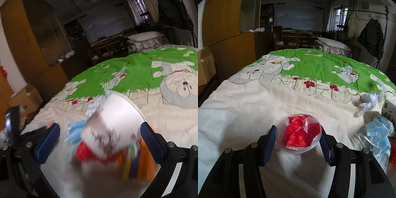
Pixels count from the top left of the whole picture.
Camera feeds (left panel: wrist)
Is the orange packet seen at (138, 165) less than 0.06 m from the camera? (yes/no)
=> No
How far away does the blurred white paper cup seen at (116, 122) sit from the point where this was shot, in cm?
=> Its depth is about 12.5 cm.
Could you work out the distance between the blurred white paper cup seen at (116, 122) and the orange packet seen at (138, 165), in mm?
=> About 69 mm apart.
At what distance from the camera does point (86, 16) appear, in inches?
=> 110.2 in from the camera.
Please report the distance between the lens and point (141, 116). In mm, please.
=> About 129 mm from the camera.
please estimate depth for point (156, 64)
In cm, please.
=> 35.6 cm.
